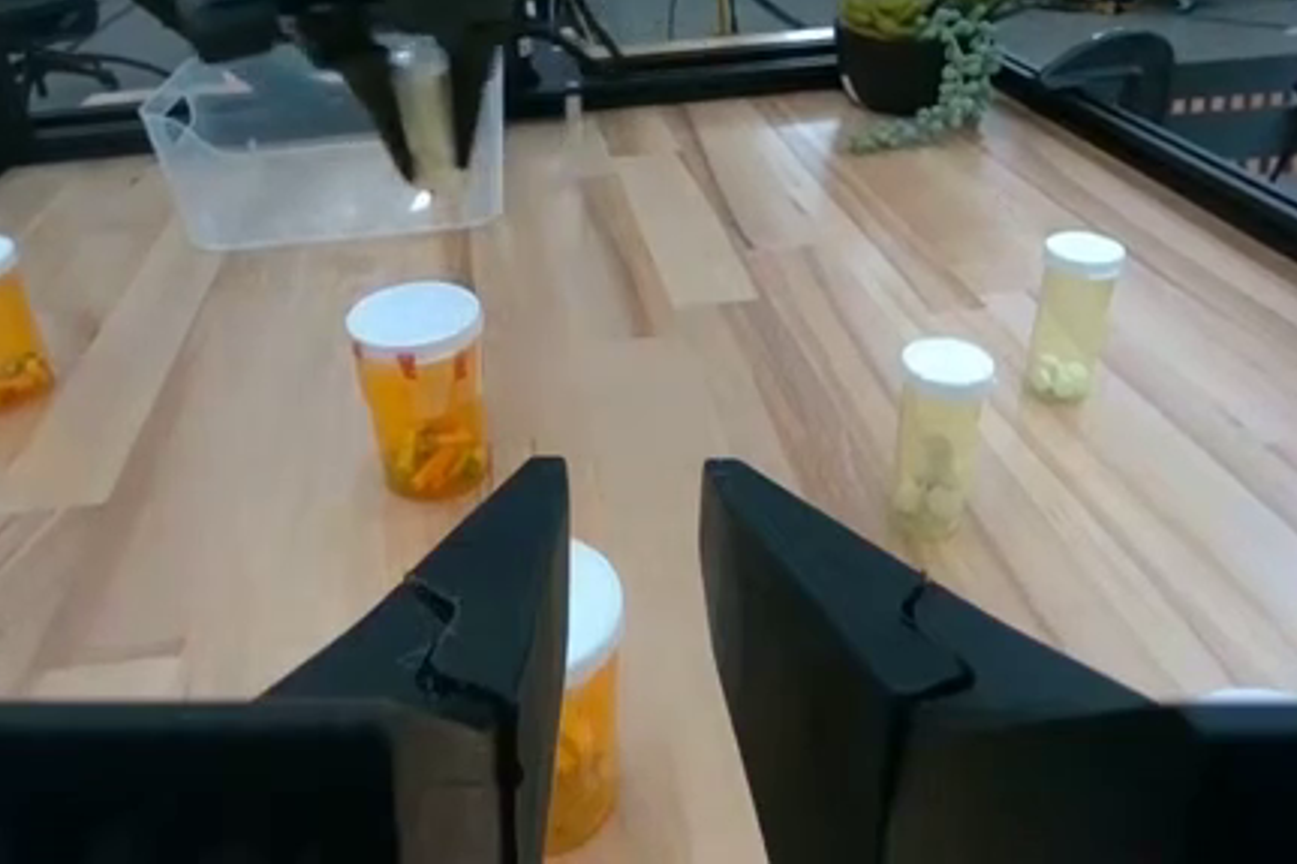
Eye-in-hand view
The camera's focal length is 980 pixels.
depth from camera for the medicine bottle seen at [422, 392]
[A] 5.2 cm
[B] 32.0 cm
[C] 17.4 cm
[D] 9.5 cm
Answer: B
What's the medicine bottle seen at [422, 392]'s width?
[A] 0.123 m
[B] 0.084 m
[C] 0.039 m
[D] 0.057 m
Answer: C
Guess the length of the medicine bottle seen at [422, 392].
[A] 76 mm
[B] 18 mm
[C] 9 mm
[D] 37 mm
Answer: A
